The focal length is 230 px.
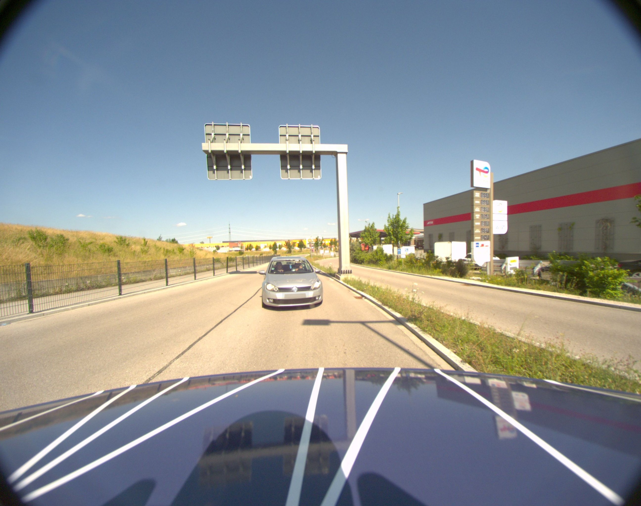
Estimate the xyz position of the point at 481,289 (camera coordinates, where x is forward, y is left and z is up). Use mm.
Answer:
(9297, -6611, -1396)

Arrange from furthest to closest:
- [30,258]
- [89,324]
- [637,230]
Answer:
[30,258]
[637,230]
[89,324]

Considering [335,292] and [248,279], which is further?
[248,279]

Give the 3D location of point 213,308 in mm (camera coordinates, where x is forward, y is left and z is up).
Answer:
(7092, 3424, -1668)

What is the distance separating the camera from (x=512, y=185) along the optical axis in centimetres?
2474

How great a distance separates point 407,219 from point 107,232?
39.9m

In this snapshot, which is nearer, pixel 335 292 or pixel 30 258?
pixel 335 292

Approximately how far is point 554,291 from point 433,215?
3070 cm

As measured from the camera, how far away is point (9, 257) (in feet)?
41.6

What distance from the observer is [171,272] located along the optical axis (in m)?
18.6

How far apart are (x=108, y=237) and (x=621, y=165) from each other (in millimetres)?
48637

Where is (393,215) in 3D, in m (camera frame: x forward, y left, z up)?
(21.69, -6.89, 3.85)

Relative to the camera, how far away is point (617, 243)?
1716 centimetres

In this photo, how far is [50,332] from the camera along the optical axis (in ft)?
16.7

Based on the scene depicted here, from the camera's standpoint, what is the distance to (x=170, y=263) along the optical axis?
982 inches

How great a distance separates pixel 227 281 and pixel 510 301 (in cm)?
1391

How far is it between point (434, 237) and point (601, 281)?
32.0 metres

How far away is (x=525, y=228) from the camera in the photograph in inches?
928

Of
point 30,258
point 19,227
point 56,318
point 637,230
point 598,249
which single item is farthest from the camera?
point 19,227

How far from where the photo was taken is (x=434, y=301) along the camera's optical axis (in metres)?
7.65

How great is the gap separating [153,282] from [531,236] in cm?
3438

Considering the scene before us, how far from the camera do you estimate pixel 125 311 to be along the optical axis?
690 centimetres
